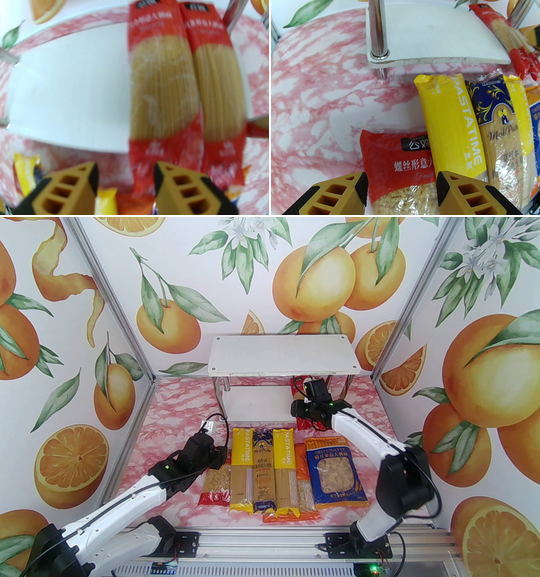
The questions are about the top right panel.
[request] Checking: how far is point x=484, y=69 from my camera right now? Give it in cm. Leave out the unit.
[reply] 30.5
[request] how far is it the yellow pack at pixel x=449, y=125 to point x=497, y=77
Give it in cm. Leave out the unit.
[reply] 12.4
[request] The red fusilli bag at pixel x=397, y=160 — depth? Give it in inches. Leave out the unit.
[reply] 6.8
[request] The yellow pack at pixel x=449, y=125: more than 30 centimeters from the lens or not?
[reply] no
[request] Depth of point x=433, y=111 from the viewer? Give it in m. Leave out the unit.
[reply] 0.173
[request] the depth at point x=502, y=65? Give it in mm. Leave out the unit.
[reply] 321
